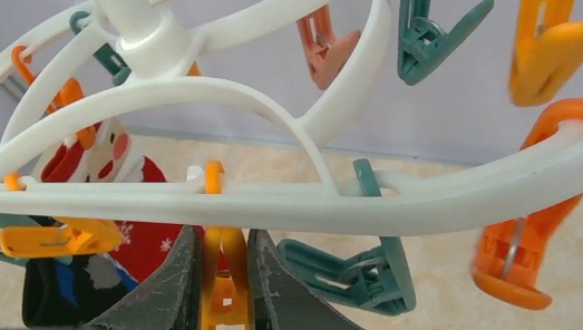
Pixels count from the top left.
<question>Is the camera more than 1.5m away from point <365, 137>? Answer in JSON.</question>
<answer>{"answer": false}</answer>
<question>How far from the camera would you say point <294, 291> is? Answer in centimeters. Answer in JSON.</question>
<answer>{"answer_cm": 9.3}</answer>
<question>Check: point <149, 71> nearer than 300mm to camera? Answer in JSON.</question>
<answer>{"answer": true}</answer>
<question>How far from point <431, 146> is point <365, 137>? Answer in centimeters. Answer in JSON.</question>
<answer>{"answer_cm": 8.5}</answer>
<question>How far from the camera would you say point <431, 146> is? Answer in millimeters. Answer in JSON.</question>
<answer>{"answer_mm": 634}</answer>
